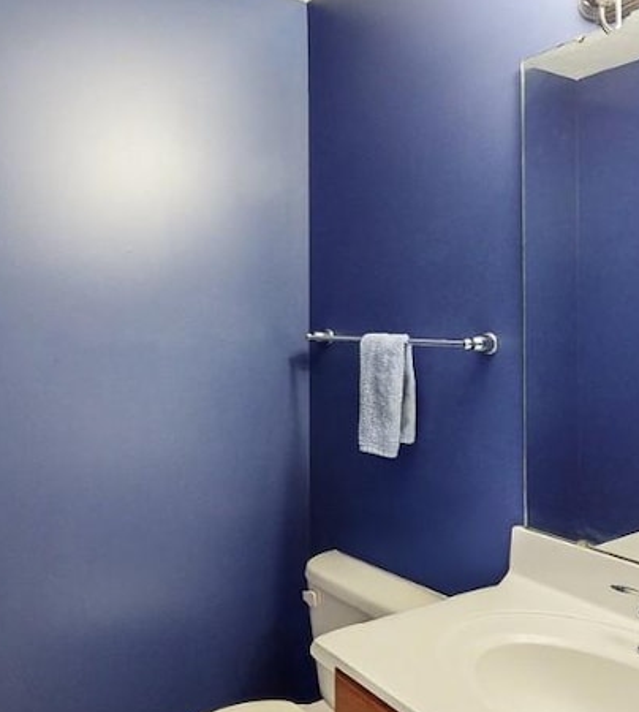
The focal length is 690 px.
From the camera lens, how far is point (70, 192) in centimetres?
180

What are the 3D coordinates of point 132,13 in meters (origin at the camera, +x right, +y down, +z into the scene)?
(-0.49, -0.90, 1.89)

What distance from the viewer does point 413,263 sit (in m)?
1.75

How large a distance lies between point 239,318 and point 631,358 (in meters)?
1.13

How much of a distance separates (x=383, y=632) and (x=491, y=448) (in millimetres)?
526

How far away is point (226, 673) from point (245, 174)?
147 cm

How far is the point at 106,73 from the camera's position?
1850mm

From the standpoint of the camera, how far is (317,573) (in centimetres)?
189

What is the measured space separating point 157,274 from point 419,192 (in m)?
0.74

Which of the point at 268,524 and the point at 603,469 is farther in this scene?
the point at 268,524

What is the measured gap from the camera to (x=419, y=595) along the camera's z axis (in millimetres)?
1668

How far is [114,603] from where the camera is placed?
6.16 ft

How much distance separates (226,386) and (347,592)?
2.21 feet

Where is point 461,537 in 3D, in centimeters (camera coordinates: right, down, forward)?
(34, 43, 162)

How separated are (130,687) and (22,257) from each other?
3.85 feet

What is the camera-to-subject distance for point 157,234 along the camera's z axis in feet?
6.27

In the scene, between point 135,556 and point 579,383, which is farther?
point 135,556

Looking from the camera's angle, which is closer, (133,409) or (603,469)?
(603,469)

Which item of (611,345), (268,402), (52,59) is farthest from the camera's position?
(268,402)

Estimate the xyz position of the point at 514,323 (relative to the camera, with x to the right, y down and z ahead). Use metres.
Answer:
(0.43, -0.07, 1.49)

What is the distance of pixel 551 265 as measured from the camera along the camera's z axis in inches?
56.6

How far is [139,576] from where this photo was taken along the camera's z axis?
1.91 m

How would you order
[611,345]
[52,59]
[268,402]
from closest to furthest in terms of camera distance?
1. [611,345]
2. [52,59]
3. [268,402]
